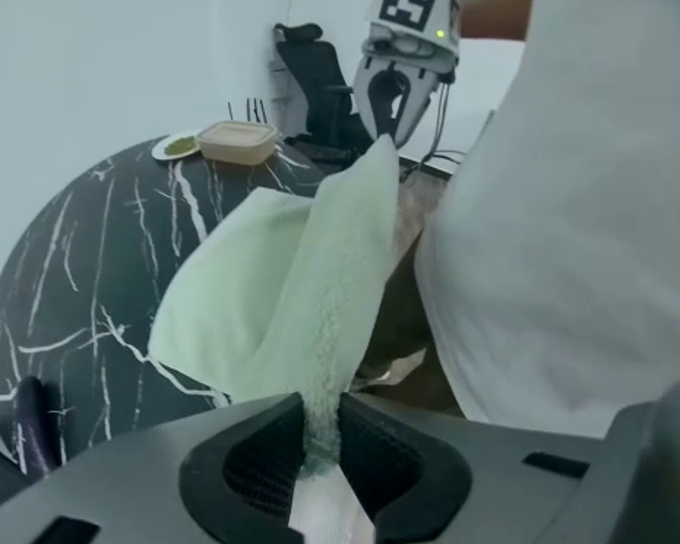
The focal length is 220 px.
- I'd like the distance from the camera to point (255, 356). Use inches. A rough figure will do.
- 8 in
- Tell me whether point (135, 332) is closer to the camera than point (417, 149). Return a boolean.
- true
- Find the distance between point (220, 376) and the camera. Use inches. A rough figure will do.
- 8 in
